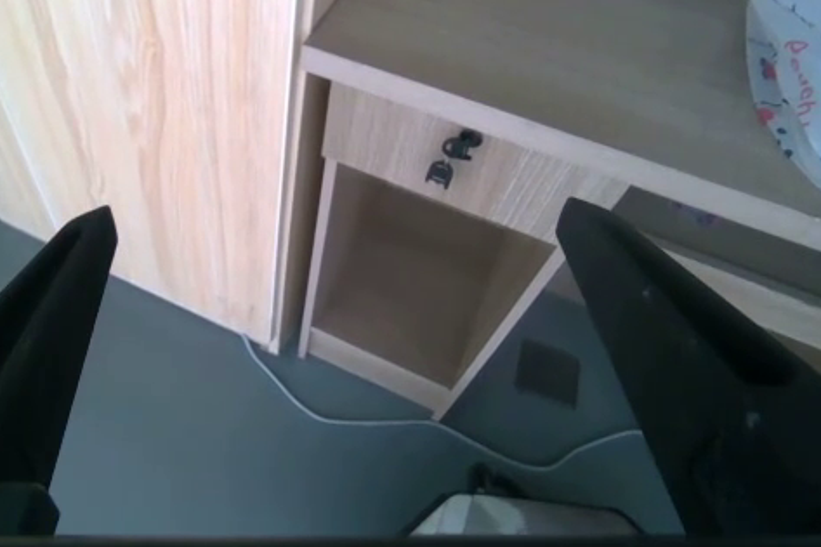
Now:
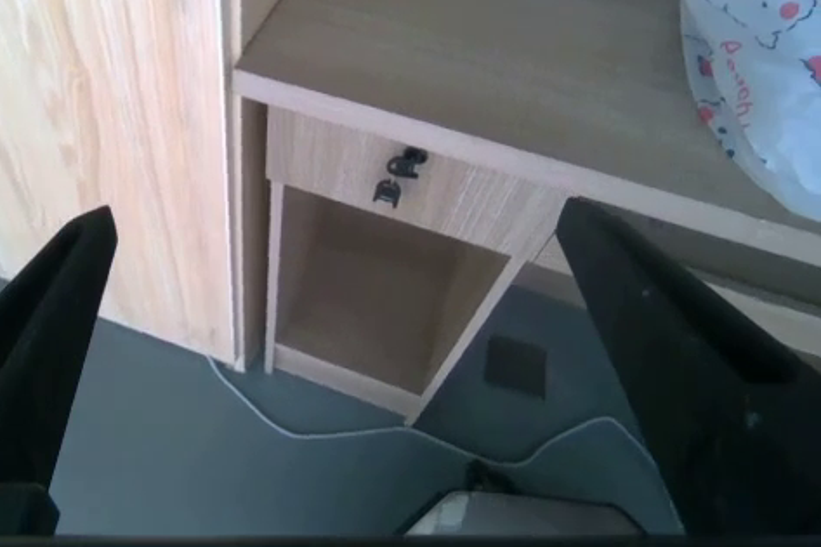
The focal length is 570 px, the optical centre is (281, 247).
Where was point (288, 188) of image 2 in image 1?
[342, 166]
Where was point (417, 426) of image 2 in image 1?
[444, 421]
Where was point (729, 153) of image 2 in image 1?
[787, 153]
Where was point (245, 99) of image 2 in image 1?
[310, 75]
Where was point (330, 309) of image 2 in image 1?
[367, 299]
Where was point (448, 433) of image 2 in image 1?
[475, 431]
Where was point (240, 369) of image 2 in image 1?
[274, 350]
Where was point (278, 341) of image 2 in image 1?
[314, 325]
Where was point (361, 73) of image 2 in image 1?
[424, 56]
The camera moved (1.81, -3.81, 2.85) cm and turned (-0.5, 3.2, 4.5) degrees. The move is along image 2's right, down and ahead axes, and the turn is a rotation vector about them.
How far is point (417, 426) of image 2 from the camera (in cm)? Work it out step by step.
In image 1: (444, 421)
Lens distortion: small
With the camera's turn undone = (444, 421) rotated by (0.5, -3.2, -4.5) degrees = (422, 401)
Disparity in y = 401 - 426 = -25 px
Pixels from centre = 401 - 247 = 154 px
Depth = (focal length * move down - pixels from centre * move ahead) / disparity = (570 * (-3.81) - 154 * 2.85) / (-25) = (-2171.7 - 438.9) / (-25) = -2610.6 / (-25) = 104.4 cm
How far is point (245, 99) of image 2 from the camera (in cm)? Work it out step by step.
In image 1: (310, 75)
Lens distortion: small
With the camera's turn undone = (310, 75) rotated by (0.5, -3.2, -4.5) degrees = (264, 69)
Disparity in y = 69 - 99 = -30 px
Pixels from centre = 69 - 247 = -178 px
Depth = (focal length * move down - pixels from centre * move ahead) / disparity = (570 * (-3.81) - (-178) * 2.85) / (-30) = (-2171.7 - (-507.3)) / (-30) = -1664.4 / (-30) = 55.5 cm
